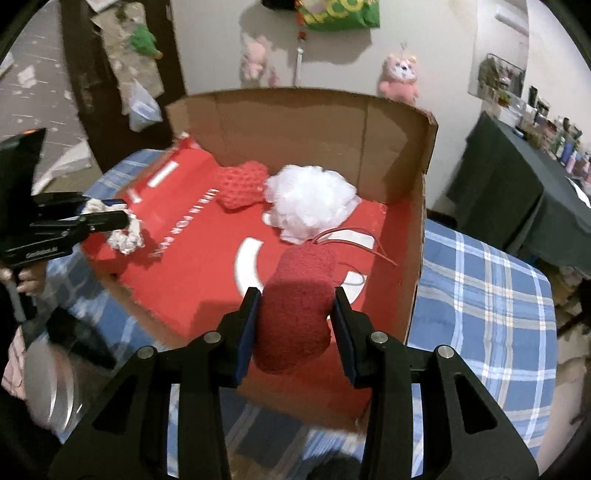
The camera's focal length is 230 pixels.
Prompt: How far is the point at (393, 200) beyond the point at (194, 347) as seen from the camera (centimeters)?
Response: 20.6 cm.

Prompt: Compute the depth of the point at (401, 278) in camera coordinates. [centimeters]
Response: 17.5 cm.

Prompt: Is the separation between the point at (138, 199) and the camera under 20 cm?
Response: Nope.

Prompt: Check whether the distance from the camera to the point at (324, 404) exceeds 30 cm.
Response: Nope.

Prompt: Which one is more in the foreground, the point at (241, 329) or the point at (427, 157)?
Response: The point at (241, 329).

